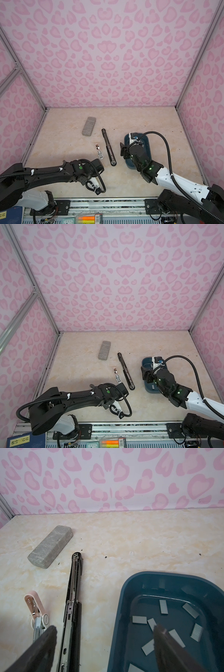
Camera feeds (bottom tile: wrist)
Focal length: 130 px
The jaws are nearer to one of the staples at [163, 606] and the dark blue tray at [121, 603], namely the dark blue tray.
